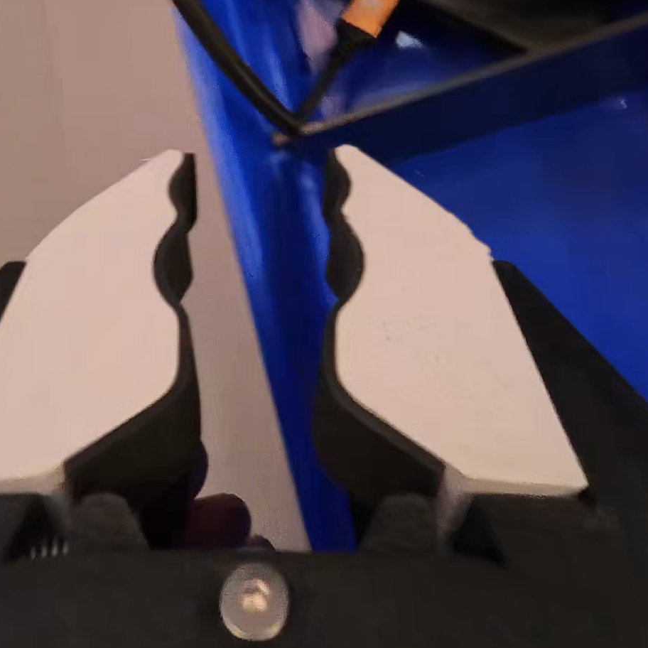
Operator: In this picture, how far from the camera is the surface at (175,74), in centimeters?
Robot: 21.0
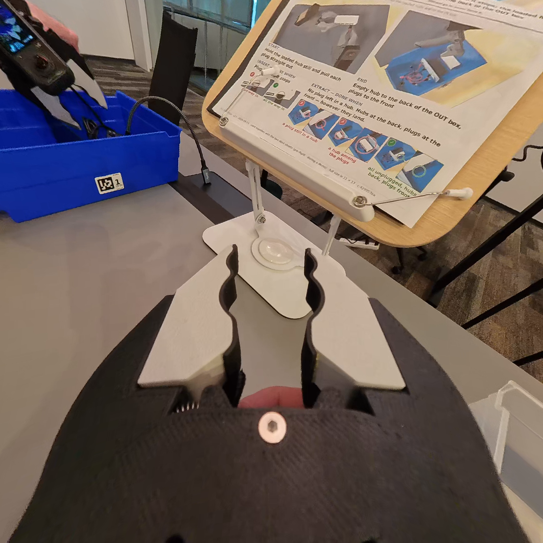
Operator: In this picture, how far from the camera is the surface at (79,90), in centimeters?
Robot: 43.4
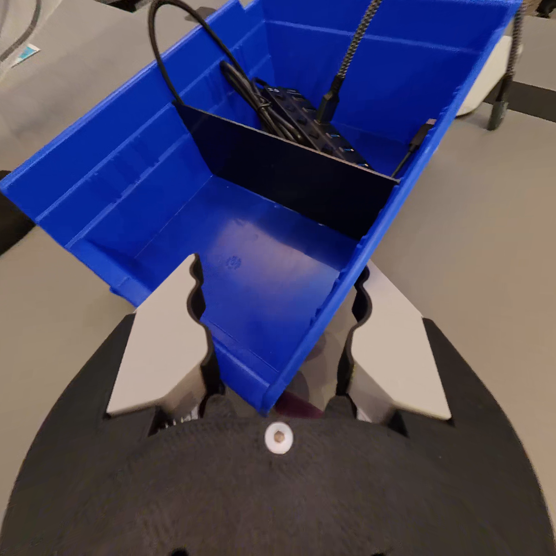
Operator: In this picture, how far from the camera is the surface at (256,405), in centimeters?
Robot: 11.6
